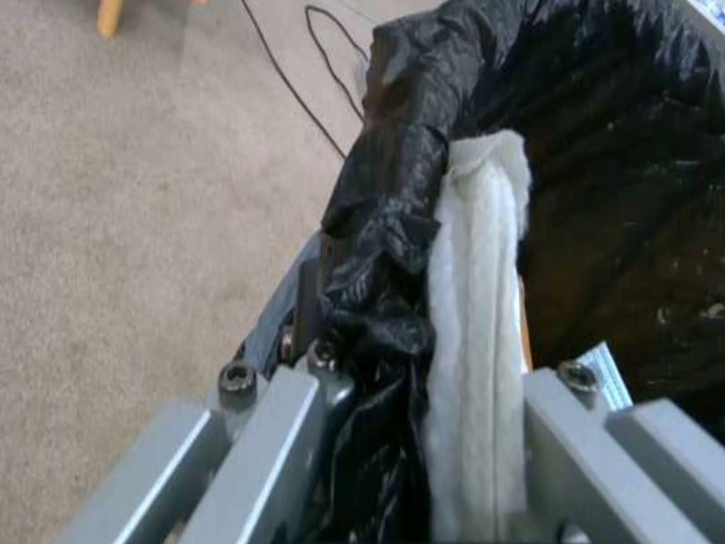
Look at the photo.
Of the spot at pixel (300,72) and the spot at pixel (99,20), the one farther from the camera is the spot at pixel (300,72).
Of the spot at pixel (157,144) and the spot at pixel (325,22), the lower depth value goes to the spot at pixel (157,144).
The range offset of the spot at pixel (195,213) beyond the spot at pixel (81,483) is 27.3 centimeters.
